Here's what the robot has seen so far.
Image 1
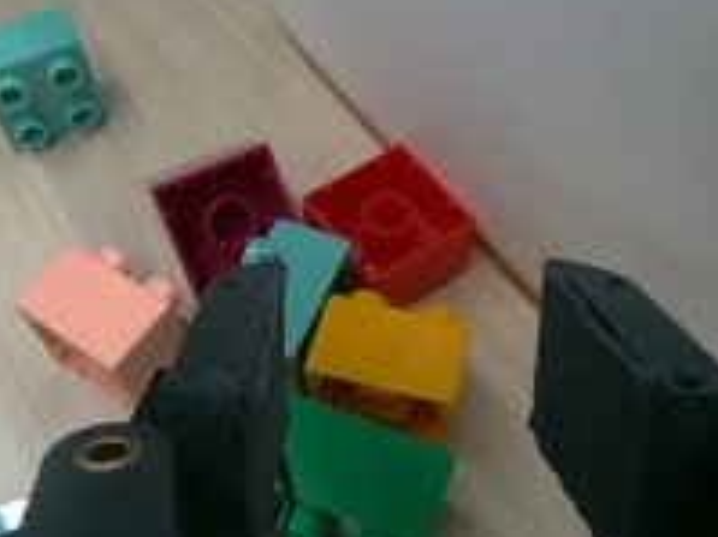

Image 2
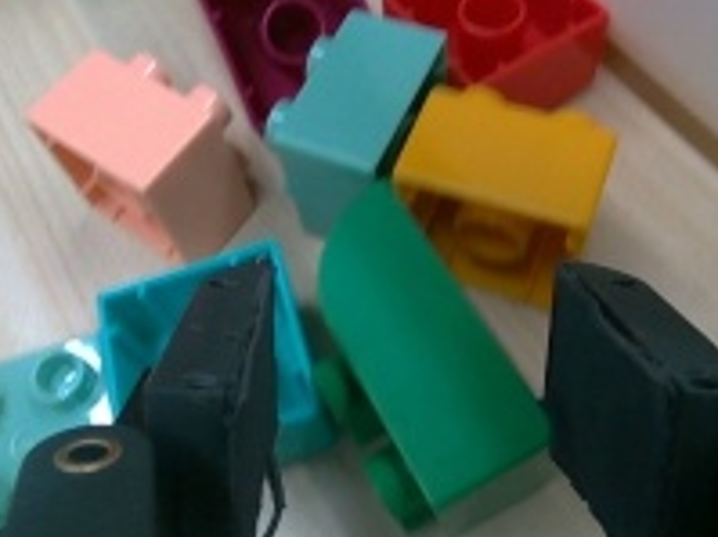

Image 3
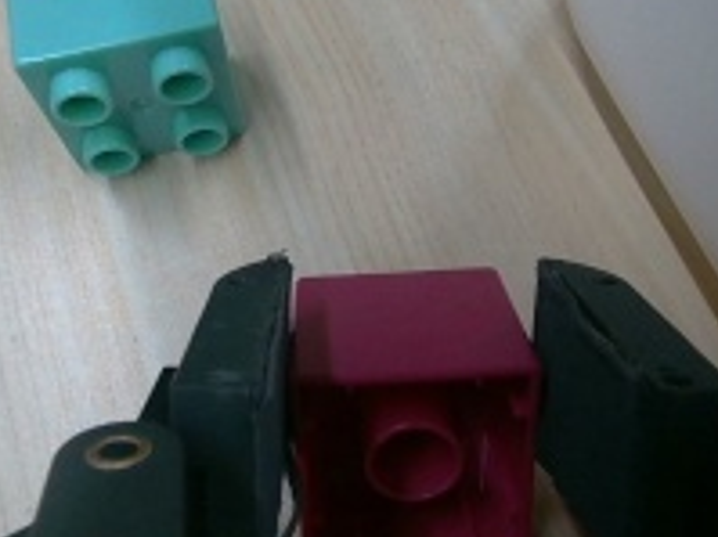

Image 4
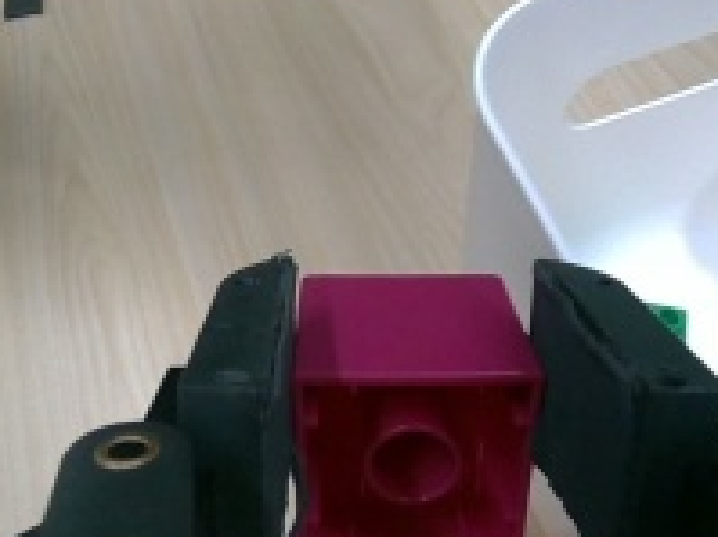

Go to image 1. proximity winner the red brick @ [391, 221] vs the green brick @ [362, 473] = the green brick
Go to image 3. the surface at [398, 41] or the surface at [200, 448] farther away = the surface at [398, 41]
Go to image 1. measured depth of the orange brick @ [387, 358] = 0.16 meters
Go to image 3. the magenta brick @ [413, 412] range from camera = 0.09 meters
